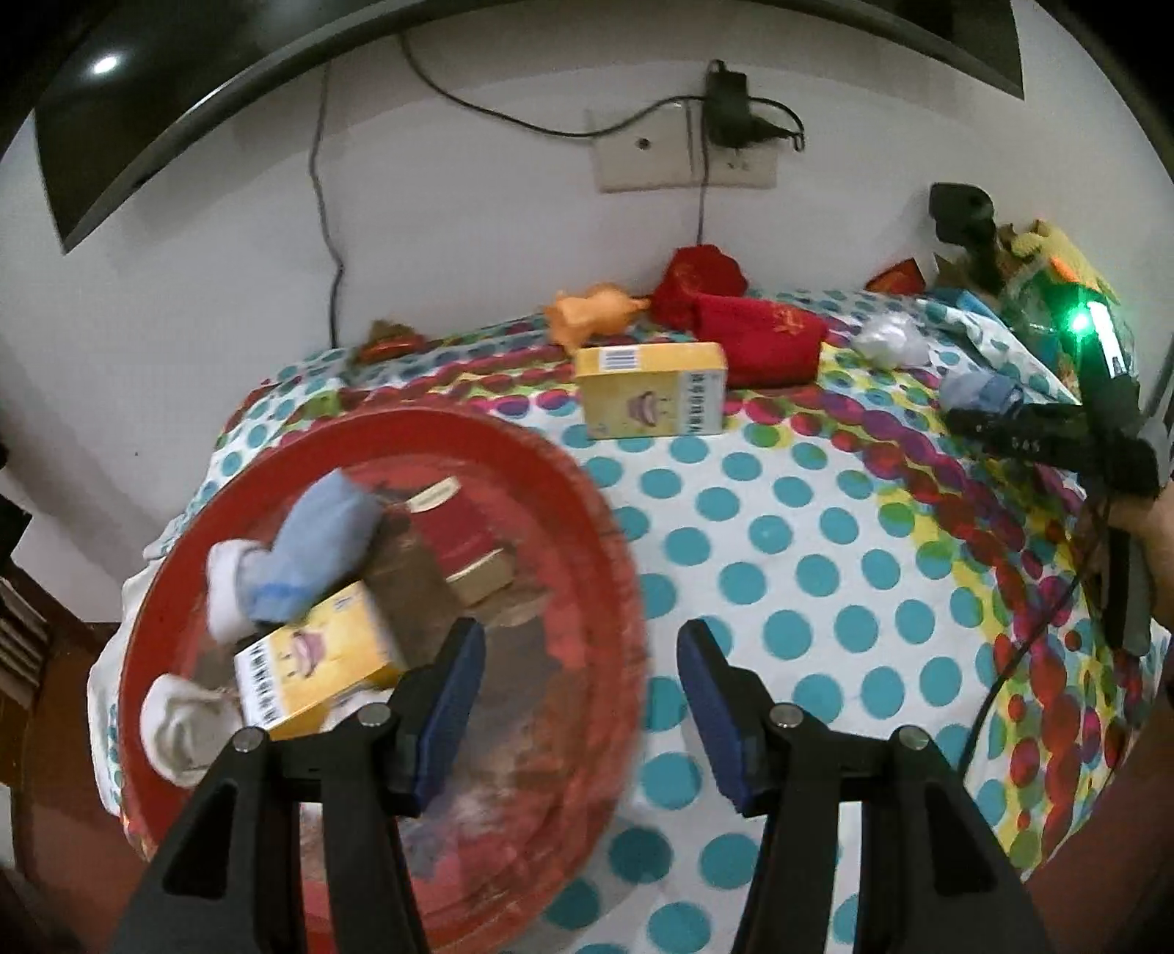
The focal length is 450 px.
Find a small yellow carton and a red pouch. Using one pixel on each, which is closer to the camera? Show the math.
Small yellow carton: pixel (666, 385), depth ≈ 25.0 cm
Red pouch: pixel (772, 343), depth ≈ 28.2 cm
Comparison: 25.0 < 28.2
Closer: small yellow carton
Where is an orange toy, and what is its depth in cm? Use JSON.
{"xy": [605, 310], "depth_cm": 33.8}
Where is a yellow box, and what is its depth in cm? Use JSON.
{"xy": [291, 674], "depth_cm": 16.9}
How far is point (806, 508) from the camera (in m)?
0.229
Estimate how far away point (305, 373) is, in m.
0.376
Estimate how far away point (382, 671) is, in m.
0.171
